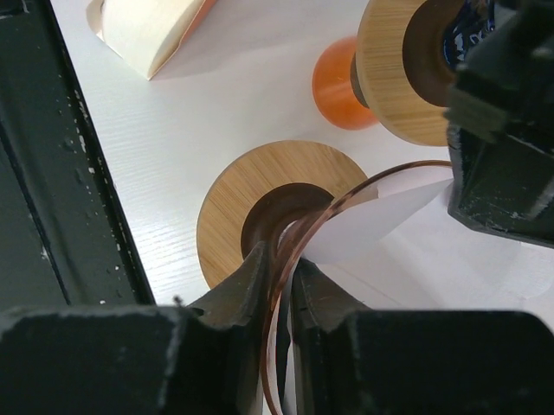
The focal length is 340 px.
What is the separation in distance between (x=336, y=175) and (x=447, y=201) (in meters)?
0.08

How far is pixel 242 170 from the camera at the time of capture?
19.2 centimetres

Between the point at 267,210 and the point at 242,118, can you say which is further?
the point at 242,118

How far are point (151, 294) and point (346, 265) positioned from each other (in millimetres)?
267

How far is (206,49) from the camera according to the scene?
31.0cm

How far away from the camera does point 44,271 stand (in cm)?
31.4

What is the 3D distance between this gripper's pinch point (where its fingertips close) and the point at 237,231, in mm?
55

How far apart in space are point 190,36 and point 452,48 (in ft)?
0.72

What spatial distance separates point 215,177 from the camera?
13.19 inches

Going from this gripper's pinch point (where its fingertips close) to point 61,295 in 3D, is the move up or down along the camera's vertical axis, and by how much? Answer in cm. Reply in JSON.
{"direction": "down", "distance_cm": 6.5}

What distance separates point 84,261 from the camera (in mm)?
322

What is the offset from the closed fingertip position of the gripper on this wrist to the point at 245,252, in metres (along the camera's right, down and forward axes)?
(-0.020, 0.008, 0.053)

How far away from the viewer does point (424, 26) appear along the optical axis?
0.20 m

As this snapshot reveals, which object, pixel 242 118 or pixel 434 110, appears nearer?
pixel 434 110

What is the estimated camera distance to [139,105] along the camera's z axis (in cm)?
30.7

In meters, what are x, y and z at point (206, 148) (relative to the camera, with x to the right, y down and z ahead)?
(-0.072, -0.059, 0.327)

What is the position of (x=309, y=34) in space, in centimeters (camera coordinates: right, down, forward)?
(2.8, -17.1, 32.7)

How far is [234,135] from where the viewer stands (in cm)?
33.1

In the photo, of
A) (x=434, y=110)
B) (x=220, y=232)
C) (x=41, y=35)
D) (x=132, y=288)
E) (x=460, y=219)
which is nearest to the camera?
(x=460, y=219)

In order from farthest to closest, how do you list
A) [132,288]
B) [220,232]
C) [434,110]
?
1. [132,288]
2. [434,110]
3. [220,232]

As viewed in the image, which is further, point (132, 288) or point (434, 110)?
point (132, 288)

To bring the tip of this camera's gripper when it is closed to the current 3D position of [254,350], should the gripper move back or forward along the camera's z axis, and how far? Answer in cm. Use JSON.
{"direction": "back", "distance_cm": 6.7}

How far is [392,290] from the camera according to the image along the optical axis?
0.485 feet

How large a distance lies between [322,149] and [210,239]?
0.276 feet

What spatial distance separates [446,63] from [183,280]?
0.30 m

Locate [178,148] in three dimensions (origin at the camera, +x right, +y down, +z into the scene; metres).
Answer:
(-0.097, -0.058, 0.322)

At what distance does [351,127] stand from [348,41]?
0.08 m
